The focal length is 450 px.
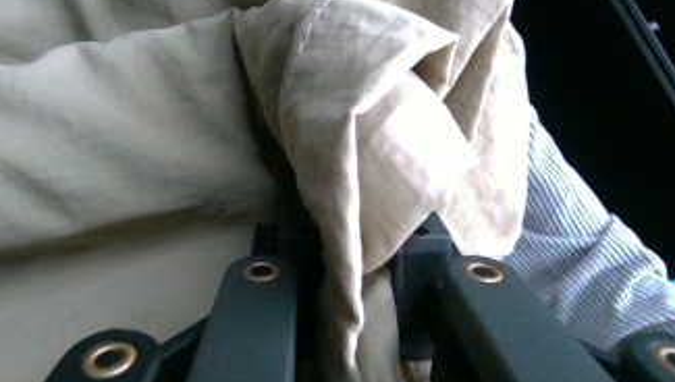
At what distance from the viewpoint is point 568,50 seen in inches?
47.90

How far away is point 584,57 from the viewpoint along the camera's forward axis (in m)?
1.207

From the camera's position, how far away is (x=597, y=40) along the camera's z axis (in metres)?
1.174

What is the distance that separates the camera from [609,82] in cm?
121.0

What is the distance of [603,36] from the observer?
1160mm

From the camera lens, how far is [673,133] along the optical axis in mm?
1206

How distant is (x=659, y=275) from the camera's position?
1.544 ft

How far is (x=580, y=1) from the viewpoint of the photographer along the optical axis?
114.7cm
